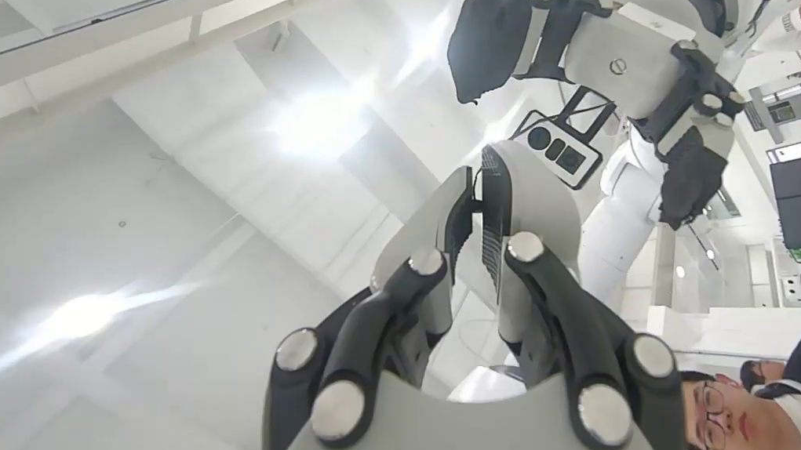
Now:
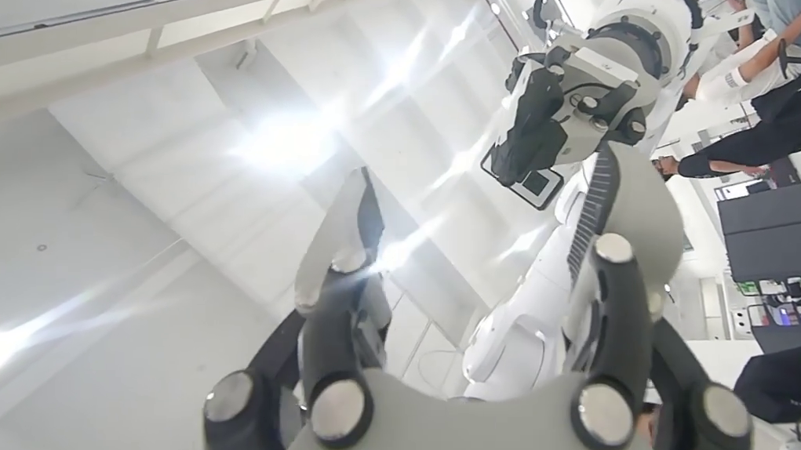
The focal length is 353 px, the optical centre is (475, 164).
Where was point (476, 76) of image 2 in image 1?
hidden
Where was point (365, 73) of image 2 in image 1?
[394, 47]
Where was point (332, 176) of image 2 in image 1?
[368, 152]
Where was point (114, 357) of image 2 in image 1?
[191, 319]
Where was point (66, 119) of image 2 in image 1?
[127, 107]
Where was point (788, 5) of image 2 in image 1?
out of view
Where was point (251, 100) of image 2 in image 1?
[288, 81]
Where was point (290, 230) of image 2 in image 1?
[333, 204]
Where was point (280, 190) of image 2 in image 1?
[321, 167]
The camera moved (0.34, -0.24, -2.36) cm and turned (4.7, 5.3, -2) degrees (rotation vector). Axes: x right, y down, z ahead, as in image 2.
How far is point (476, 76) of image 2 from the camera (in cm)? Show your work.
Match in image 1: hidden, so can't triangulate
Depth by eye ~ 698.8 cm
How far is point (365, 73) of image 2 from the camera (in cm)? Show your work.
Match in image 1: (394, 47)
Lens distortion: small
Corrected for the turn = (394, 47) rotated by (-4.7, -5.3, 2) degrees = (365, 73)
Disparity in x = 365 - 365 = 0 px, too small to triangulate
Depth by eye ~ 594.8 cm
